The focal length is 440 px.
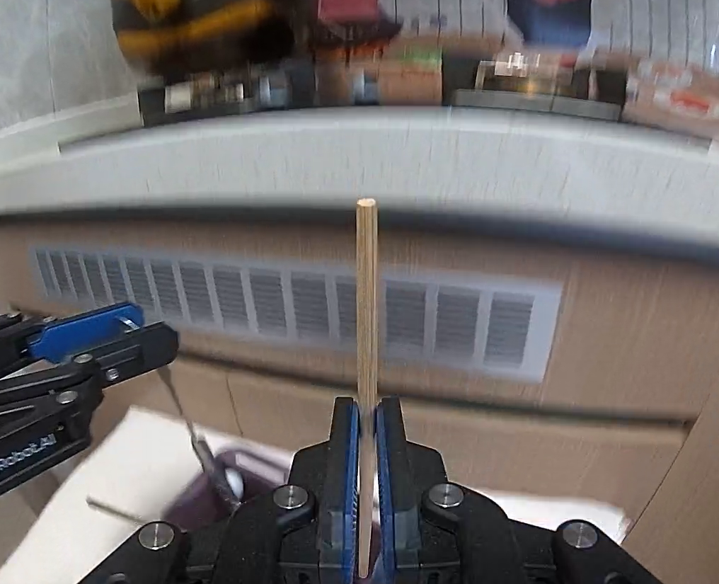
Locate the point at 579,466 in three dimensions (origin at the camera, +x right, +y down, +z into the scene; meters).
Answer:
(0.196, 0.155, 0.330)

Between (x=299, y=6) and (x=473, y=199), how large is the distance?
0.44 meters

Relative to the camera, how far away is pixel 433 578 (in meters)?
0.07

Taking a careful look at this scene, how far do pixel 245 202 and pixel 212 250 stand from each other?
0.08m

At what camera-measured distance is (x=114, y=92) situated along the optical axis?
0.73m

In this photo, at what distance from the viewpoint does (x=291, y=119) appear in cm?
25.6

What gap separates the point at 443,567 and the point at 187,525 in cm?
26.5

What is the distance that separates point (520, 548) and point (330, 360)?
0.29 m

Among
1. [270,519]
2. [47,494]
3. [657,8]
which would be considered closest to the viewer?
[270,519]

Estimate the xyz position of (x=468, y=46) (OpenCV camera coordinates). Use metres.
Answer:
(0.195, -0.445, 0.683)

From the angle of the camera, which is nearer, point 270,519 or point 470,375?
point 270,519

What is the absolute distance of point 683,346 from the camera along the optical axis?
0.25 meters

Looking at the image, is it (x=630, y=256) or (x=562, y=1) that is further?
(x=562, y=1)

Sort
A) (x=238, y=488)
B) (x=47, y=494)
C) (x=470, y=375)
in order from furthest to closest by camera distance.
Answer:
(x=47, y=494)
(x=470, y=375)
(x=238, y=488)

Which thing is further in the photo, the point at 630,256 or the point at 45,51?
the point at 45,51

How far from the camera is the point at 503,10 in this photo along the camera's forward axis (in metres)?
0.63

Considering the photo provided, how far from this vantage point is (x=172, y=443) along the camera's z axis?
0.44 meters

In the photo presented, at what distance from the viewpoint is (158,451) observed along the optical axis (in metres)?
0.43

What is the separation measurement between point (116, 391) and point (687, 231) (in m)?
0.62

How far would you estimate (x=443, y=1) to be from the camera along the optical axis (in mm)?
655

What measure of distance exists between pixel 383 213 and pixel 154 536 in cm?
24.7

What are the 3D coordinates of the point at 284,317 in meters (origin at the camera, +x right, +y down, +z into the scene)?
(-0.061, 0.021, 0.350)

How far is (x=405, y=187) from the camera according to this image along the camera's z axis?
248 mm
